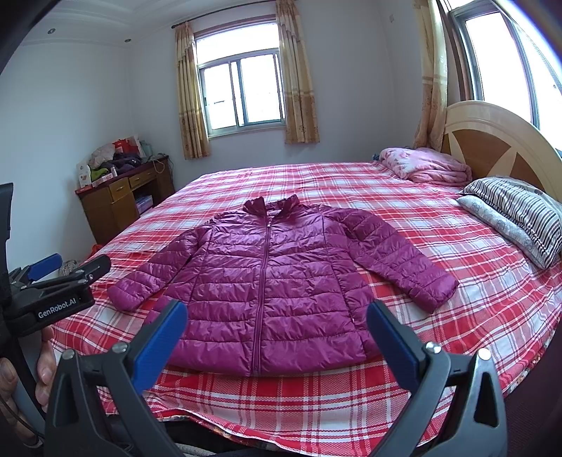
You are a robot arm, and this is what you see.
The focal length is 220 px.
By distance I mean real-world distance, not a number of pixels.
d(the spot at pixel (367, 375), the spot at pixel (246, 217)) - 57.8 centimetres
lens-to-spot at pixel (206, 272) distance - 46.1 centimetres
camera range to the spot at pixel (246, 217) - 70.3 centimetres
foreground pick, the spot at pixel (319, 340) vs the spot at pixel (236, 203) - the spot at pixel (319, 340)
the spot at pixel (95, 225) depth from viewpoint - 172.5 centimetres
